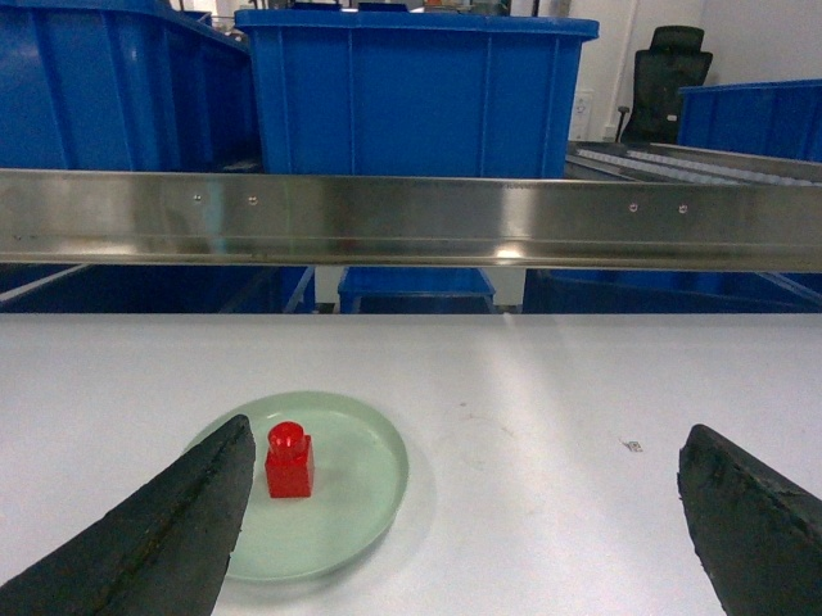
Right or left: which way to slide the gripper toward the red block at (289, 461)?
Left.

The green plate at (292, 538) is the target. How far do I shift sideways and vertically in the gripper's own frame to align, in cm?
10.3 cm to the left and 24.7 cm down.

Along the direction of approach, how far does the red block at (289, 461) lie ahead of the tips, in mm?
Approximately 197 mm.

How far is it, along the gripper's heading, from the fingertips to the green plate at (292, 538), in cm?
Approximately 16.1 cm.

